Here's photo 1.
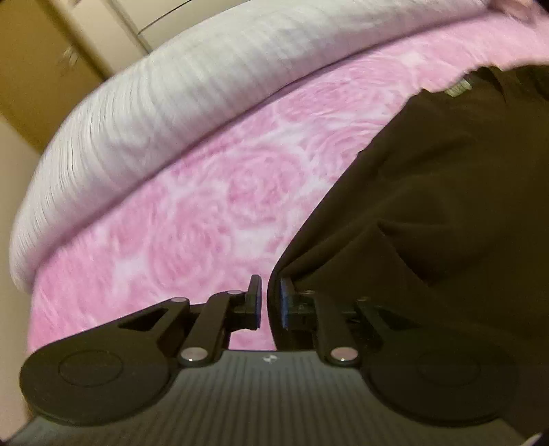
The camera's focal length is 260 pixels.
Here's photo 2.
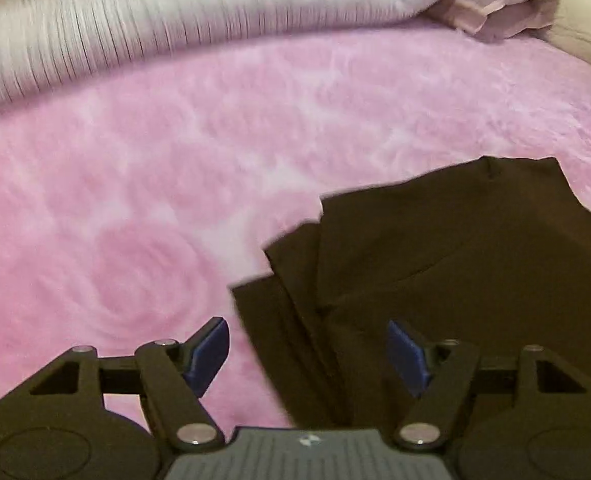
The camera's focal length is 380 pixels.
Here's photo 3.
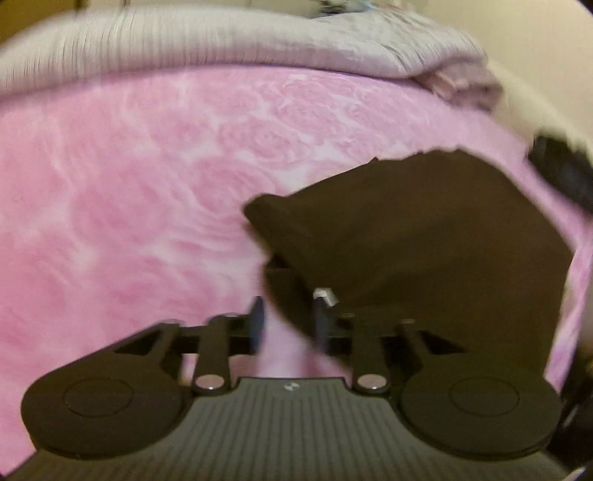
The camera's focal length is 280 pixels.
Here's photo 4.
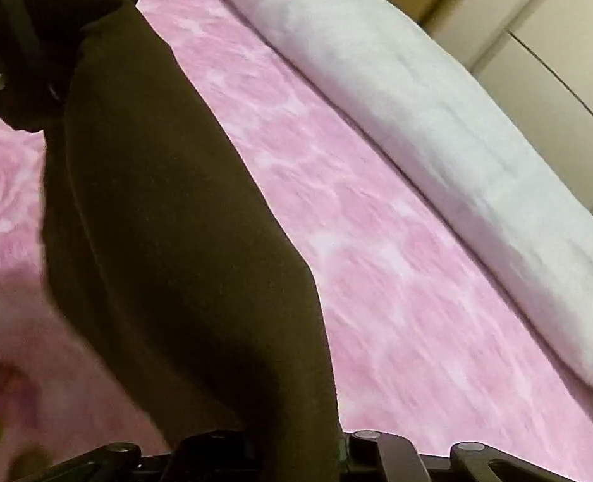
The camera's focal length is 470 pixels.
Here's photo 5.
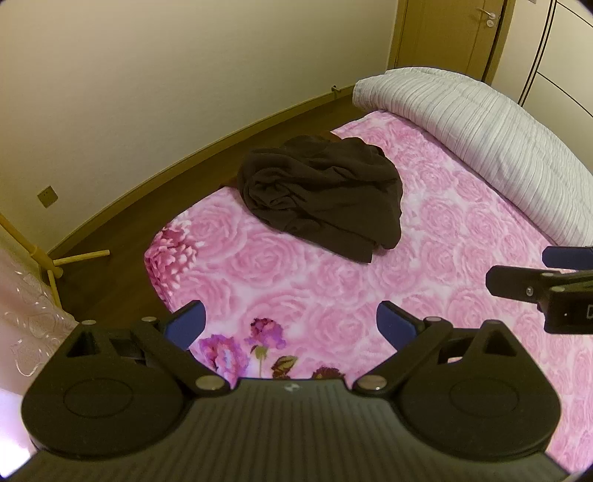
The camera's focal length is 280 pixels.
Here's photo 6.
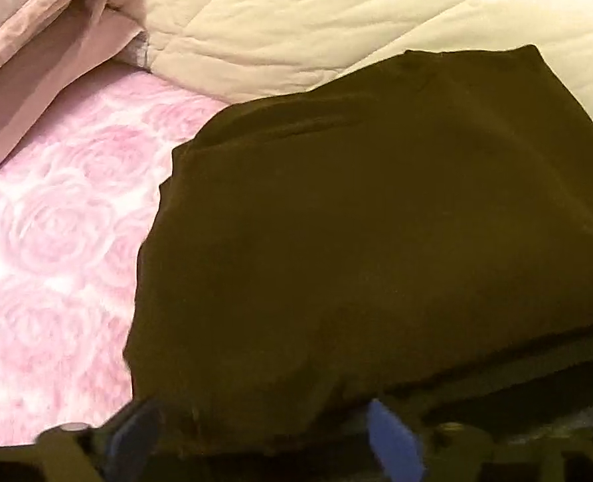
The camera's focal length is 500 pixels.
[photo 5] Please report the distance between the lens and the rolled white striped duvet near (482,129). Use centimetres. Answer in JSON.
{"result_cm": 43.5}
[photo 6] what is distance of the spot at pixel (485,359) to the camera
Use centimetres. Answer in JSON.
{"result_cm": 23.3}
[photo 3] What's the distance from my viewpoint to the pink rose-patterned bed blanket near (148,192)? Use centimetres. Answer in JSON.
{"result_cm": 24.8}
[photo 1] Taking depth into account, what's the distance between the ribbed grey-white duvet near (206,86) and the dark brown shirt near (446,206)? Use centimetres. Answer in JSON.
{"result_cm": 36.4}
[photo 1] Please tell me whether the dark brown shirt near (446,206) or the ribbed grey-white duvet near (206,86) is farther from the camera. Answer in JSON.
{"result": "ribbed grey-white duvet"}
